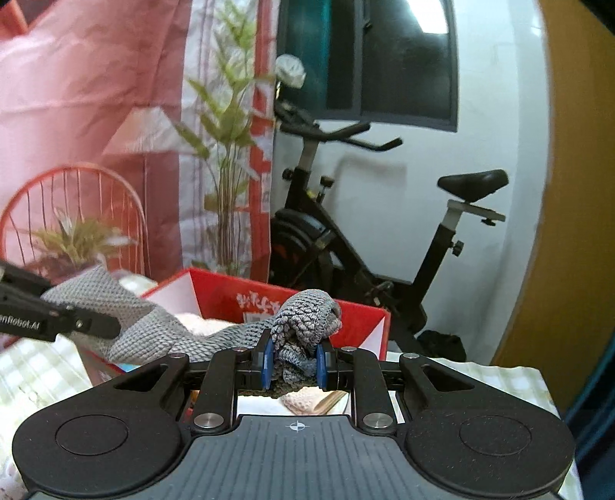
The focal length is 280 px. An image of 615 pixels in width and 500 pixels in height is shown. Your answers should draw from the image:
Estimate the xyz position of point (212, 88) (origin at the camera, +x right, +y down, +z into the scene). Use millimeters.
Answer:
(-243, -540, 711)

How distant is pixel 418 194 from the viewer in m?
1.12

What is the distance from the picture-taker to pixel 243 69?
2.533ft

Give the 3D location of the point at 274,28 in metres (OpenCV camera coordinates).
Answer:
(-0.074, -0.902, 0.796)

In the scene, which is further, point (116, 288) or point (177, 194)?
point (177, 194)

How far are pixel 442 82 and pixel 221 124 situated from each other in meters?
1.04

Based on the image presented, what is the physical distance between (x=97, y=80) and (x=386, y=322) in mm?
760

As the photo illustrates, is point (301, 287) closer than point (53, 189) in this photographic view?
No

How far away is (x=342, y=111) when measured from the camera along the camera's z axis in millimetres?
1318

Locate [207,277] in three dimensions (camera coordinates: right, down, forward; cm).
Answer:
(-13.2, 1.3, 42.8)

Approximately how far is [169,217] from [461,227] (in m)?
1.10

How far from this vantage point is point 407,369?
8.1 cm

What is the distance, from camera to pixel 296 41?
136.3 centimetres

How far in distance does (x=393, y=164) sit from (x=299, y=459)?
128.3cm

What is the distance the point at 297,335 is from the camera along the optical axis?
121 mm

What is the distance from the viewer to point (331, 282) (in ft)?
3.83

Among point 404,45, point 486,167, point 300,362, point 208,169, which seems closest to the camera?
point 300,362

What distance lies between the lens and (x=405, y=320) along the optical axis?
3.336ft

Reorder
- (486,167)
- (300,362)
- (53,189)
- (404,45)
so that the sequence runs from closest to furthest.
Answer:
(300,362) < (53,189) < (486,167) < (404,45)

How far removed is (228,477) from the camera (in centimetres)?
4.0

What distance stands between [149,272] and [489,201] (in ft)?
4.11

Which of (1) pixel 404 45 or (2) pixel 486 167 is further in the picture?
(1) pixel 404 45

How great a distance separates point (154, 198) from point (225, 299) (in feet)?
1.45
